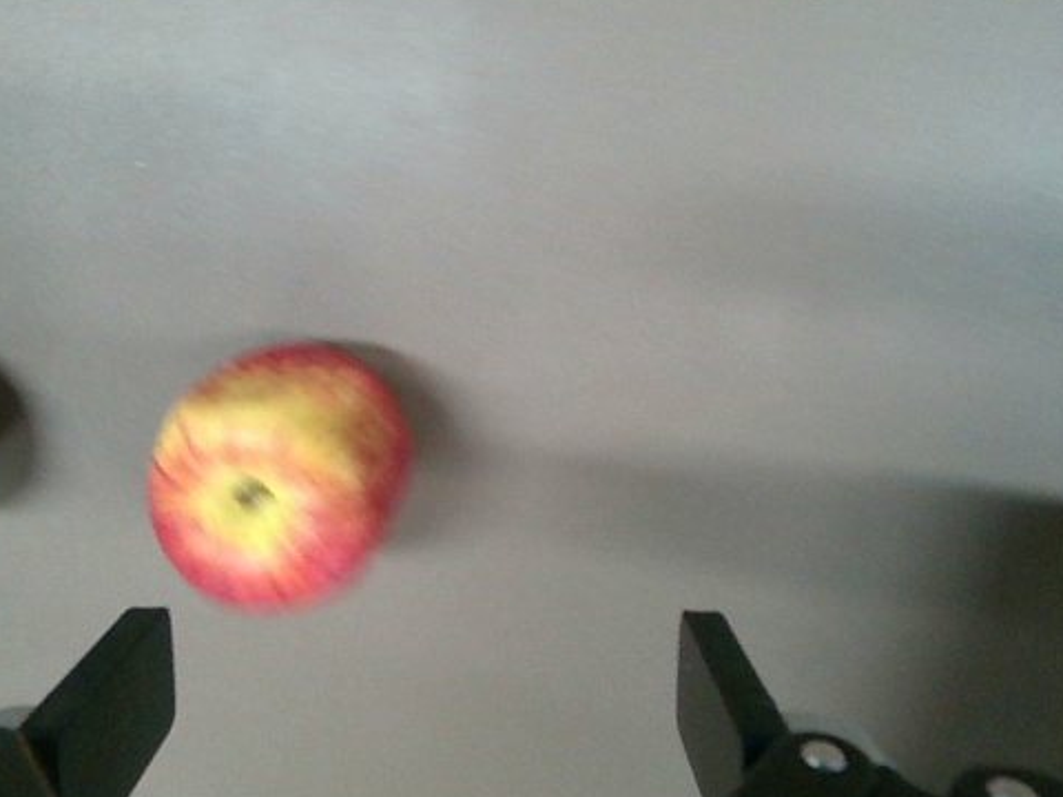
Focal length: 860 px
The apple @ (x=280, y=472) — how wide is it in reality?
Looks like 78 mm.
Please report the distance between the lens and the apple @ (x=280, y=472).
Close to 227 mm.
